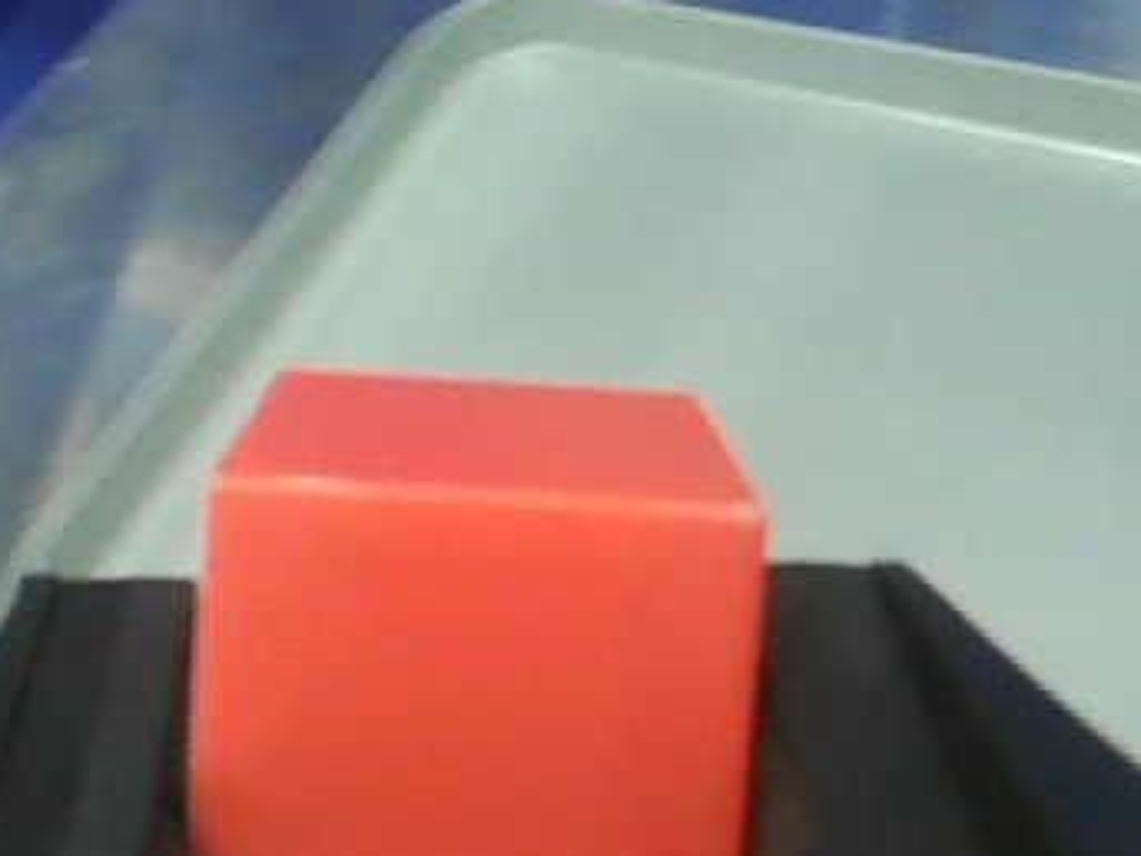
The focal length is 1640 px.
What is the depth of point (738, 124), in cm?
40.2
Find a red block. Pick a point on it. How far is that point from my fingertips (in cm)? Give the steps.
Where the fingertips would meet: at (457, 648), depth: about 12.0 cm
Red block: at (479, 598), depth: about 9.5 cm
Ahead = object depth - fingertip depth = 9.5 - 12.0 = -2.5 cm
Right of the fingertips: about 0.1 cm
Down from the fingertips: about -0.9 cm
Total distance = sqrt(ahead^2 + right^2 + down^2) = sqrt((-2.5)^2 + 0.1^2 + (-0.9)^2) = 2.7 cm
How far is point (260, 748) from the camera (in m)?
0.097
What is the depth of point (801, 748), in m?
0.100
